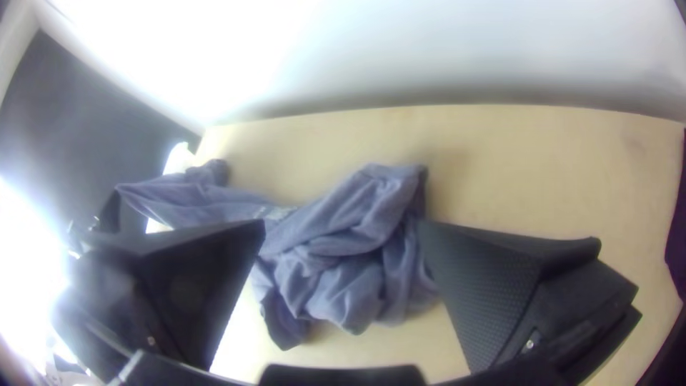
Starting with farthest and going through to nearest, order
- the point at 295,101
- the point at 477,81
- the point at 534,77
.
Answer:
the point at 295,101
the point at 477,81
the point at 534,77

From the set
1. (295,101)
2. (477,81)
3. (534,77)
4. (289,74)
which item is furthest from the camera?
(295,101)

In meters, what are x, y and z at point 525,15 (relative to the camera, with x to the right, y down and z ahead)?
(0.226, -0.185, 0.198)

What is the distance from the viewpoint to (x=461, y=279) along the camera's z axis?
0.229ft

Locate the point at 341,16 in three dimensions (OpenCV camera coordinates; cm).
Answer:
(-0.3, -21.7, 31.4)

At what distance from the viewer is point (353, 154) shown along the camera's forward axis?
1.007ft

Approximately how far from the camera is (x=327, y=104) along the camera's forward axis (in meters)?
0.57

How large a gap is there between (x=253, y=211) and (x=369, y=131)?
0.682ft

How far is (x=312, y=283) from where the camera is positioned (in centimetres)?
21.5

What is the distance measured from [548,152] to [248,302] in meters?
0.42

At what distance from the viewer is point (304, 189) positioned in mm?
328

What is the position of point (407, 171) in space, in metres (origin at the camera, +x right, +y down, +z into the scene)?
(0.058, 0.007, 0.218)

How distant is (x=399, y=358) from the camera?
175 mm

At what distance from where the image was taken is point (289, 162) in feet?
1.20

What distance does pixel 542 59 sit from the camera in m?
0.24

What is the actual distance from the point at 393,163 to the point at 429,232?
0.588 feet

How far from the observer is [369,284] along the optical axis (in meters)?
0.19

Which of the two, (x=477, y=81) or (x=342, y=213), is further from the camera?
(x=477, y=81)

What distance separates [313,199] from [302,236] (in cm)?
8.9

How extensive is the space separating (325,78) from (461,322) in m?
0.47

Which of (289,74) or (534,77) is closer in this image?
(534,77)

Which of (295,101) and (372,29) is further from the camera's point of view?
(295,101)

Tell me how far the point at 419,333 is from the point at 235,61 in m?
0.60
